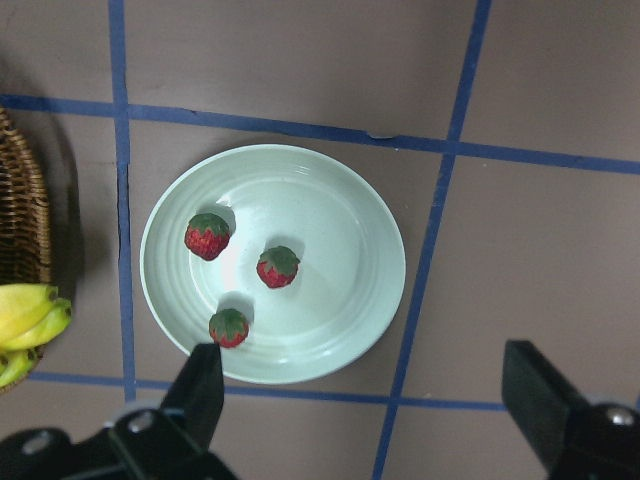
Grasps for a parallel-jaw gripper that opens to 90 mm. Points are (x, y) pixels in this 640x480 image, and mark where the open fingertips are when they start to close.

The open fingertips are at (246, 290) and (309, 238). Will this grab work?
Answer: Yes

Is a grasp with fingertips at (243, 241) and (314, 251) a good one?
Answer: No

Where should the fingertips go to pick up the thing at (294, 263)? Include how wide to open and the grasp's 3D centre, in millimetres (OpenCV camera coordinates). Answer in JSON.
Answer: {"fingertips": [[242, 261], [313, 267]], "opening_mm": 54, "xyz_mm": [-38, 20, 361]}

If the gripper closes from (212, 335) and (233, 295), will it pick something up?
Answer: Yes

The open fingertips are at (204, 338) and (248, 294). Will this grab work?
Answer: Yes

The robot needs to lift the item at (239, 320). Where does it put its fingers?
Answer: [[207, 341], [254, 298]]

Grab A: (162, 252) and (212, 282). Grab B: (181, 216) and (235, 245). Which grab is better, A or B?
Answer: B

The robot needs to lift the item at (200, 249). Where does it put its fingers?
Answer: [[175, 215], [242, 246]]

